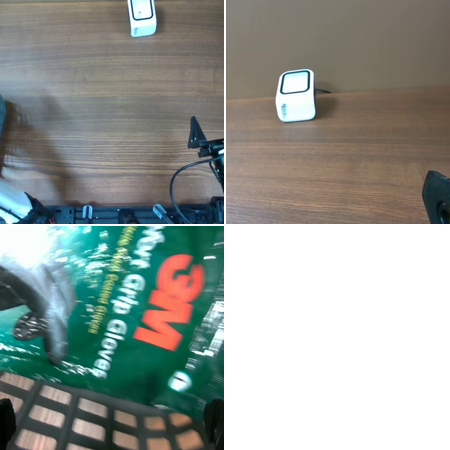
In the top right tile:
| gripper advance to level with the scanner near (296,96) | 39.3 cm |
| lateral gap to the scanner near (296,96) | left by 4.4 cm |
